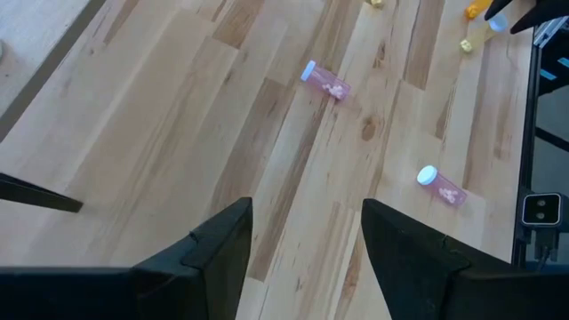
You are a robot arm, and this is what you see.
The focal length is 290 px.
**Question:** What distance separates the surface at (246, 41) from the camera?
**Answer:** Looks like 0.375 meters.

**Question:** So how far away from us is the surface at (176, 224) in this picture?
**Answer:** Depth: 0.305 meters.

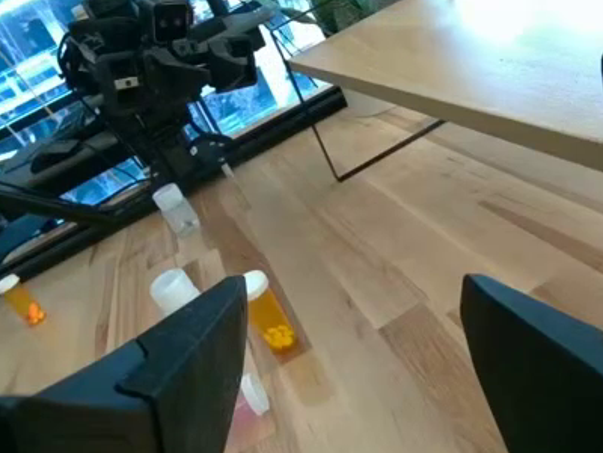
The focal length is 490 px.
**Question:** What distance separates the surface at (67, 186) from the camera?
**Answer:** Looks like 1.043 meters.

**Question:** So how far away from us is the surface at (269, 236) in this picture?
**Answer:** Depth: 0.522 meters.

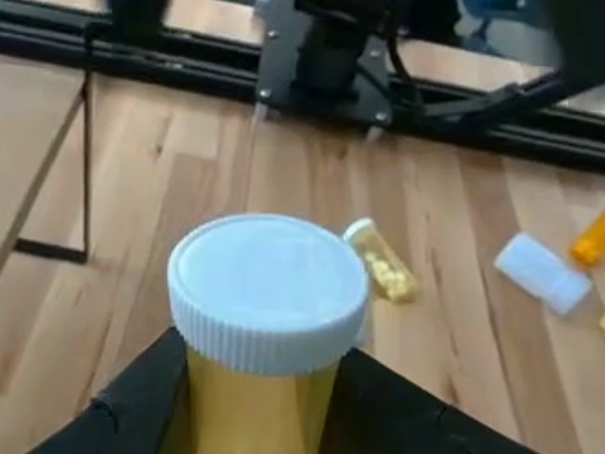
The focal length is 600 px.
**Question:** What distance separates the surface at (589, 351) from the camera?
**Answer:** Looks like 0.462 meters.

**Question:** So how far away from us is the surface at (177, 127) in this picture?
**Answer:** Depth: 0.522 meters.

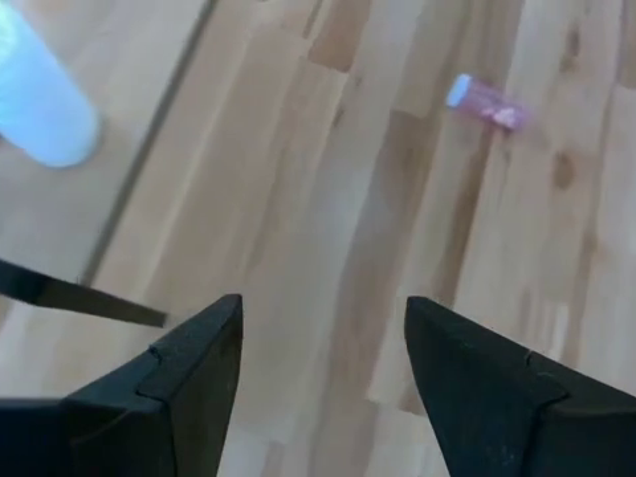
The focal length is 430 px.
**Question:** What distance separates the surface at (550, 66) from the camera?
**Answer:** Looks like 0.392 meters.

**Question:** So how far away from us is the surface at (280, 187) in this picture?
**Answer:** Depth: 0.343 meters.

